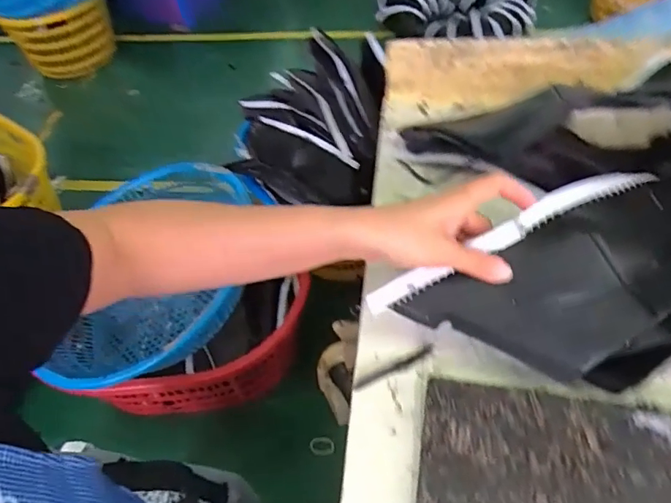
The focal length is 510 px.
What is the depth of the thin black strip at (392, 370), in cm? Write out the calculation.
Opposite edges: (352, 388), (433, 348)
Real size ≈ 7.8 cm
Apparent size = √((433 - 352)² + (388 - 348)²) = 90 px
Depth = focal length · real size / apparent size = 510 · 7.8 / 90 = 44.2 cm
